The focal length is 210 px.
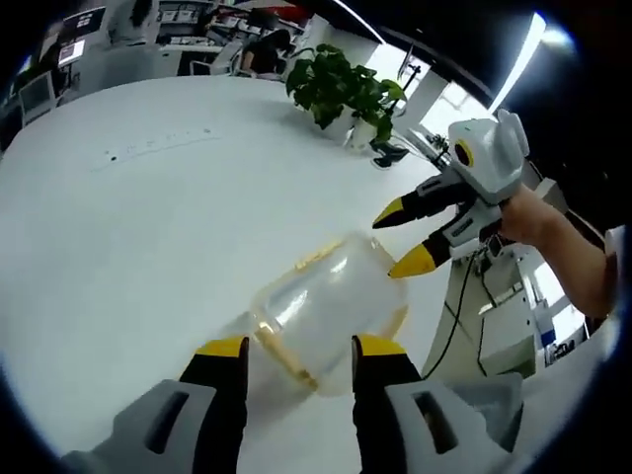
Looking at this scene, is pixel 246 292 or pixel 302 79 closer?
pixel 246 292

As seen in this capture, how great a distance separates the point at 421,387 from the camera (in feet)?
0.174

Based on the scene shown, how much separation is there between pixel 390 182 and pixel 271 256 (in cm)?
47.0

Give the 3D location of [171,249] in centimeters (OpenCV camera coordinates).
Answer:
(-15.9, 1.1, 20.2)

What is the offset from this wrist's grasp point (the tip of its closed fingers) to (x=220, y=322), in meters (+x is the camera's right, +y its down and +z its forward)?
(-0.087, 0.033, 0.060)

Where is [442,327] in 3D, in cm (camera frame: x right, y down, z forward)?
(122.7, 80.9, 151.0)

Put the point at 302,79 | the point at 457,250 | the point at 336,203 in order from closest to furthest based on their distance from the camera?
the point at 457,250
the point at 336,203
the point at 302,79

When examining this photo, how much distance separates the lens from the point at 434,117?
3512 millimetres

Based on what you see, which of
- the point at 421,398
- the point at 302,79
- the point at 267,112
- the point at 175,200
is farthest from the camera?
the point at 267,112

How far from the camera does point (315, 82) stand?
465mm

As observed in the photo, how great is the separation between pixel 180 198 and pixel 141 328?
178 mm

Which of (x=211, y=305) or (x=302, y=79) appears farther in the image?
(x=302, y=79)

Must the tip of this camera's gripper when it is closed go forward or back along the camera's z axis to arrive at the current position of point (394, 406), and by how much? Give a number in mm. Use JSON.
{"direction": "back", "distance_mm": 78}

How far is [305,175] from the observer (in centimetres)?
40.0

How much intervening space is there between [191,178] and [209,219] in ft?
0.296

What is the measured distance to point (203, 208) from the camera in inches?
10.00

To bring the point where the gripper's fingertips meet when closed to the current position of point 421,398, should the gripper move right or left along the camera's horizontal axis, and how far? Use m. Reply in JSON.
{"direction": "right", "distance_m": 0.042}

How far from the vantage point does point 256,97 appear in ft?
1.980

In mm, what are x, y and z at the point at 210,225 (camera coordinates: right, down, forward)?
(-125, -17, 245)

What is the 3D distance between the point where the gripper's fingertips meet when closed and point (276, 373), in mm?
102

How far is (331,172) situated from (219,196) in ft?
0.864

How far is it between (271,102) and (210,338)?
2.412 ft

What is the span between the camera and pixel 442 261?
0.174 m

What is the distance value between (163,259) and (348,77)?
1.947 feet

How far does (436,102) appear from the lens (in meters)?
3.307

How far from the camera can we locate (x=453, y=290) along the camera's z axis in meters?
1.903

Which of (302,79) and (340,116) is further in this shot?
(340,116)
